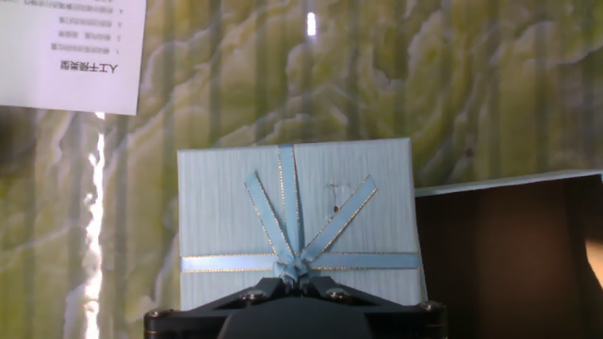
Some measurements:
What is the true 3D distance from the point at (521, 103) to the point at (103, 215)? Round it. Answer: 0.36 m
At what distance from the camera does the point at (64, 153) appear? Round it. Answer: 0.36 m
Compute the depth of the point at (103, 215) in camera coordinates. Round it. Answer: 0.36 m
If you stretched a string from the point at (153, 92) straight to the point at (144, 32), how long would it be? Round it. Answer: 0.05 m
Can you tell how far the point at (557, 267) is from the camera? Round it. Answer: 0.35 m
